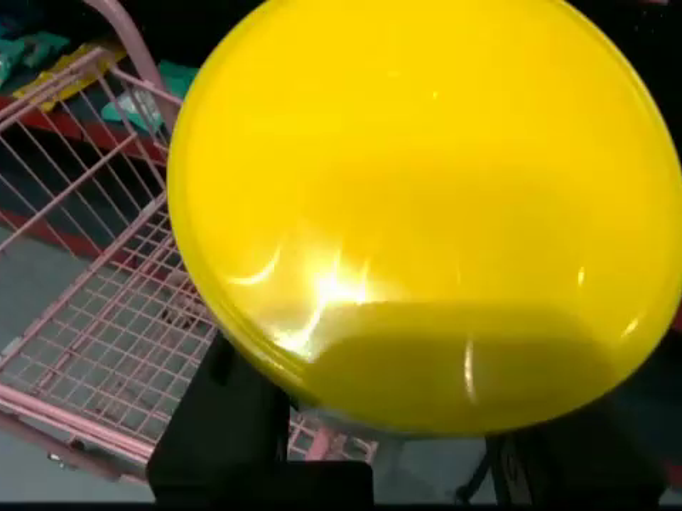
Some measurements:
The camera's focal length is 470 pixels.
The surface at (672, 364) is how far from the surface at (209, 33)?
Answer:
123.2 cm
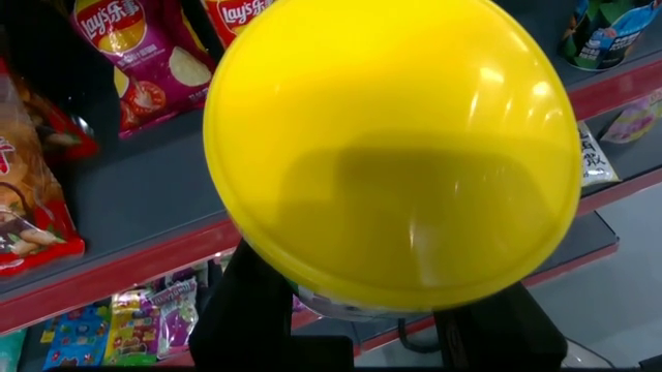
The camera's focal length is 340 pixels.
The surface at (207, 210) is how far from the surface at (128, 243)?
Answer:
8.7 cm
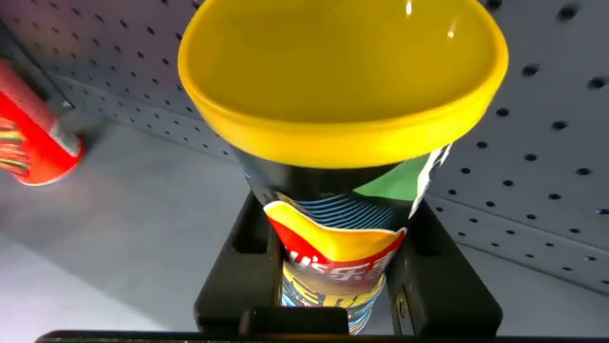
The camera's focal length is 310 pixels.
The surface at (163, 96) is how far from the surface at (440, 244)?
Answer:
27.6 cm
